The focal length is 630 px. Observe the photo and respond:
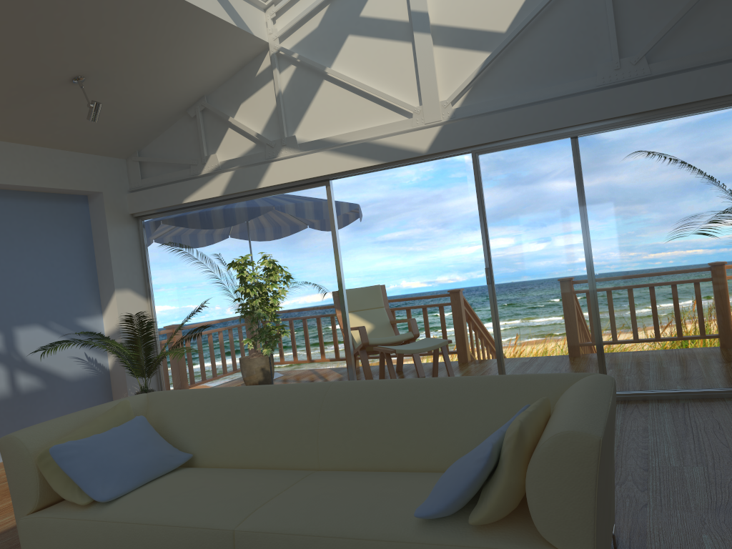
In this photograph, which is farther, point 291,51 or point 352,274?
point 352,274

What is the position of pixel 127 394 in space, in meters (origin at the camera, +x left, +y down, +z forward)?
(2.27, 1.14, 6.02)

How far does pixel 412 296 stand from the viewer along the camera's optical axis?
1177 cm

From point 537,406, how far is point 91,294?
505cm

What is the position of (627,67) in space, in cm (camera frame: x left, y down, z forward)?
(-182, -144, 441)

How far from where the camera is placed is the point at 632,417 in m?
4.08

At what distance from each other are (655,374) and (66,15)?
470 cm

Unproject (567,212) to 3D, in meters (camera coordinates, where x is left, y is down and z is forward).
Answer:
(-1.48, -0.45, 4.65)

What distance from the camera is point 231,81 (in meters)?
5.82

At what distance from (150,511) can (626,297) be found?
349 centimetres

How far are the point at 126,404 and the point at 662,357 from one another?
11.5 ft

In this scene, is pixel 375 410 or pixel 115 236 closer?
pixel 375 410

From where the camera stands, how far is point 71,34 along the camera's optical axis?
172 inches

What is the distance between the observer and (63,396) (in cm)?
561

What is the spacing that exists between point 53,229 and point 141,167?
1.07 meters

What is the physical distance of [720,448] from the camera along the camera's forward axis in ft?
10.9

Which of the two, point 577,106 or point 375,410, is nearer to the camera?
point 375,410

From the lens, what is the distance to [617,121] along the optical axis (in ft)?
14.6

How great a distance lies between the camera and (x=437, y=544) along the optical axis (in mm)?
1859

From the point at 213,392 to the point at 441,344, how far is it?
3029 millimetres

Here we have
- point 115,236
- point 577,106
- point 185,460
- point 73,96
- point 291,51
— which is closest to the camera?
point 185,460

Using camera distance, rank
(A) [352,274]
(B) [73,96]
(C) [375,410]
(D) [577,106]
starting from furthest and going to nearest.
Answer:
(A) [352,274]
(B) [73,96]
(D) [577,106]
(C) [375,410]

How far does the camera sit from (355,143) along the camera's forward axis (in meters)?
5.35
